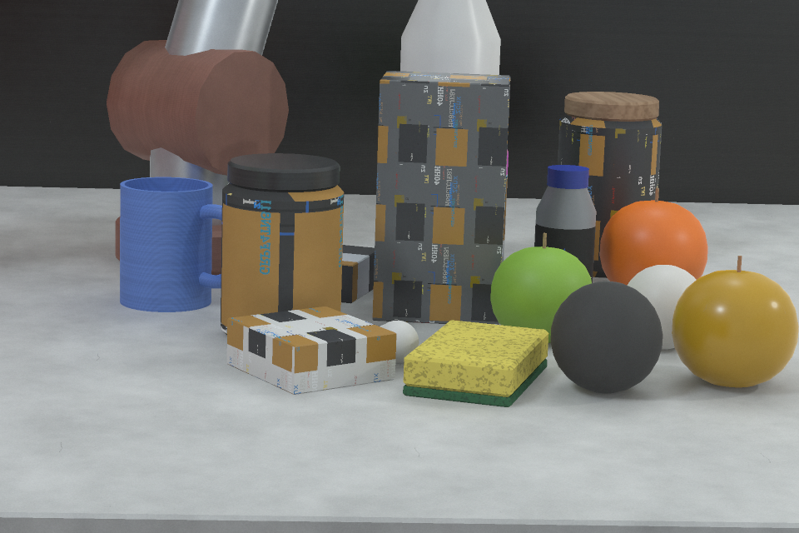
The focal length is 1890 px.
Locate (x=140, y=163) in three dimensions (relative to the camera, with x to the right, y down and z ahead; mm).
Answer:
(-250, -99, 1822)

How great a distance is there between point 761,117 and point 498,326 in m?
0.718

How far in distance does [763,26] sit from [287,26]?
460 mm

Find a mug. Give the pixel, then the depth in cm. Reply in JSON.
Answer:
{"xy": [166, 244], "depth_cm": 131.8}

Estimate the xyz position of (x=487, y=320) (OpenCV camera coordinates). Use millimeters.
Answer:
(61, 38, 1318)

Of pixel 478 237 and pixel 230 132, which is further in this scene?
pixel 230 132

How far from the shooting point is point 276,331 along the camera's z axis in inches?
45.51

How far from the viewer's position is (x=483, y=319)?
1.318m

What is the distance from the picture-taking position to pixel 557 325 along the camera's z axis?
114.2 cm

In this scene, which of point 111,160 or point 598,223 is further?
point 111,160

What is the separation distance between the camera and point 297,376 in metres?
1.128

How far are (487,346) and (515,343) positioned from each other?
0.020 metres

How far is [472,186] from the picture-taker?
1299mm

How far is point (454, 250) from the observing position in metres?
1.309

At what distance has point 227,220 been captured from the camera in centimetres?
123.4

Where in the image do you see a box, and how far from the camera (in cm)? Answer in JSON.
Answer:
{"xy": [439, 196], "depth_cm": 130.2}

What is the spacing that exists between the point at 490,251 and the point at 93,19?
0.640 m

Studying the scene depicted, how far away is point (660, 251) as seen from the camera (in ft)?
4.512

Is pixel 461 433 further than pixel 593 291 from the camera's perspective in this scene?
No
